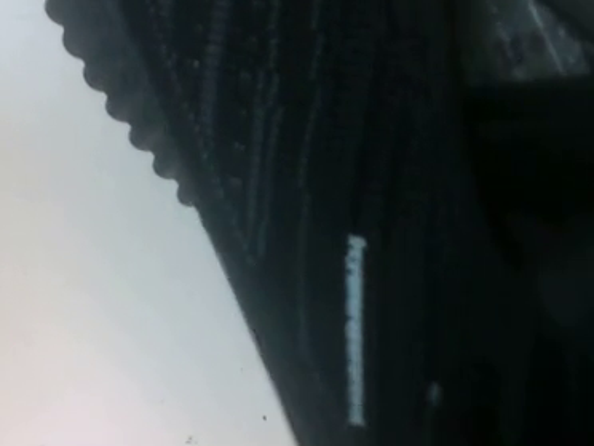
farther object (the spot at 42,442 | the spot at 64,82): The spot at 64,82.
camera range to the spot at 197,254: 41.8 cm.
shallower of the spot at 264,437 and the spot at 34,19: The spot at 264,437.
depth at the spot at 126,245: 42.3 cm.
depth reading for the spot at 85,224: 42.9 cm.
